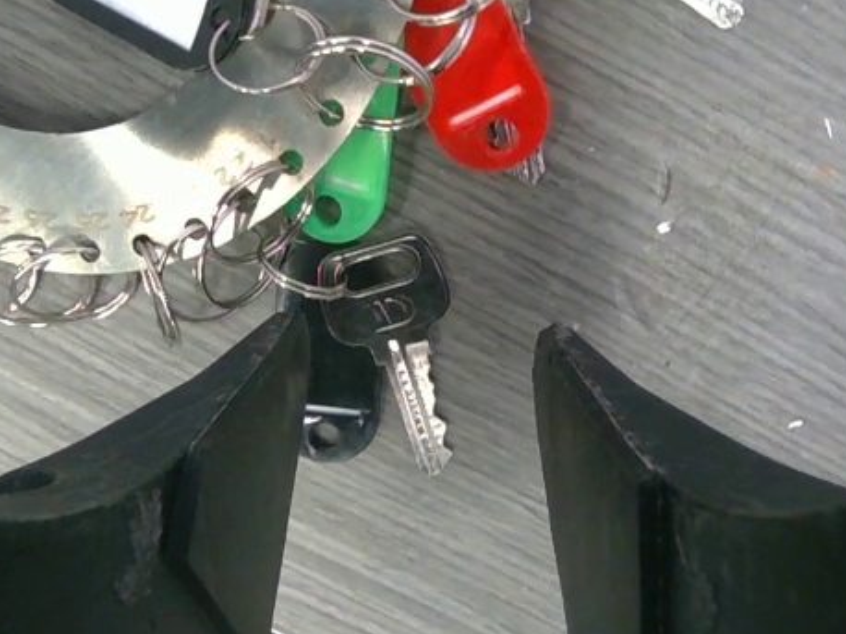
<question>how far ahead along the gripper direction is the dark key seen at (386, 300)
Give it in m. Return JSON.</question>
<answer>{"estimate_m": 0.010}</answer>
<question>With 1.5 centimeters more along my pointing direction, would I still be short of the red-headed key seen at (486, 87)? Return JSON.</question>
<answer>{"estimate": true}</answer>
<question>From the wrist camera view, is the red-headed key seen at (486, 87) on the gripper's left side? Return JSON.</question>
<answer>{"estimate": false}</answer>
